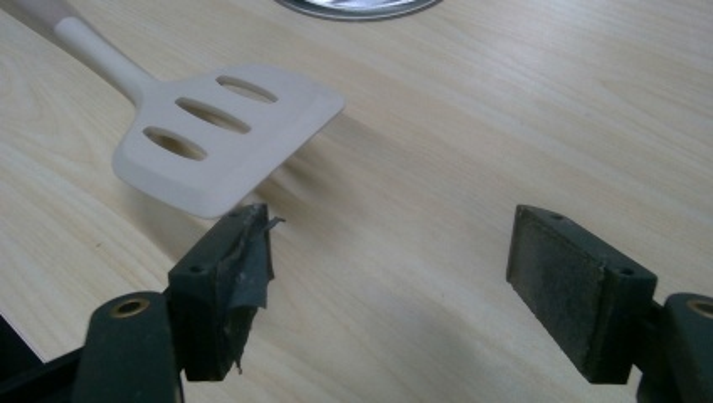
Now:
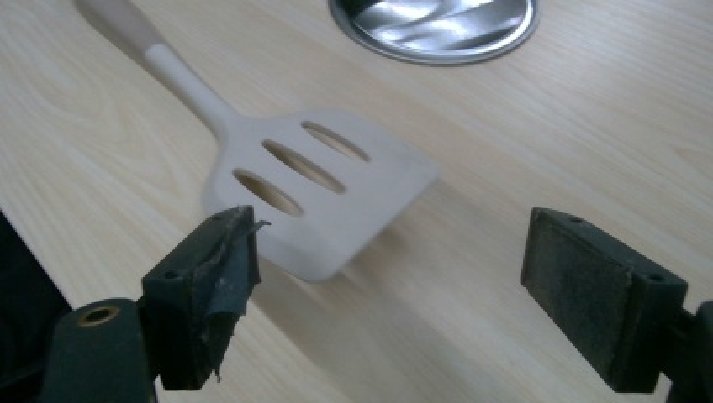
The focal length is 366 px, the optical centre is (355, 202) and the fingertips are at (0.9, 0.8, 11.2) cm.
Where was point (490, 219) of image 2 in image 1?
[418, 160]
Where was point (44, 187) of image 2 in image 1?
out of view
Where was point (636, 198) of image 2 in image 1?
[563, 129]
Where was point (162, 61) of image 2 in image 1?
[78, 37]
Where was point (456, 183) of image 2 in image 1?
[384, 130]
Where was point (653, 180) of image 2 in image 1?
[579, 111]
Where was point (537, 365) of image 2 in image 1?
[469, 294]
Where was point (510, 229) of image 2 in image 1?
[439, 168]
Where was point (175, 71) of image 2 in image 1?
[91, 45]
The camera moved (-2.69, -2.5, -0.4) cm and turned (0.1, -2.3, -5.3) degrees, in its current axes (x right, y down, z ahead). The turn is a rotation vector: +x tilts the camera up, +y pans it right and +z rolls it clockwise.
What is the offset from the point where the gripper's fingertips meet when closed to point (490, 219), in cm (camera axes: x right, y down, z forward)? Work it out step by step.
Match in image 1: (418, 160)
Lens distortion: small
Corrected for the turn = (418, 160) rotated by (-0.1, 2.3, 5.3) degrees = (437, 167)
Disparity in x = 437 - 490 = -53 px
Pixels from centre = 437 - 355 = 82 px
Depth = (focal length * move right - pixels from centre * move ahead) / disparity = (366 * (-2.69) - 82 * (-0.4)) / (-53) = (-984.54 - (-32.8)) / (-53) = -951.74 / (-53) = 18.0 cm
Right of the camera = (x - centre x) * depth / focal length = (490 - 355) * 18.0 / 366 = 6.6 cm
Down from the camera = (y - centre y) * depth / focal length = (219 - 202) * 18.0 / 366 = 0.8 cm
Offset = (right, down, depth) - fingertips = (6.6, 0.8, 18.0) - (0.9, 0.8, 11.2) = (5.7, 0.0, 6.8) cm
Between the fingers? no
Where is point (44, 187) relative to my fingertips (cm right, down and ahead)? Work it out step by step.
Match in image 1: out of view, so can't triangulate
Depth by eye: about 18.6 cm
Right of the camera: about -16.0 cm
Down from the camera: about -0.8 cm
Offset = (right, down, depth) - fingertips = (-16.0, -0.8, 18.6) - (0.9, 0.8, 11.2) = (-16.9, -1.6, 7.4) cm
Between the fingers? no
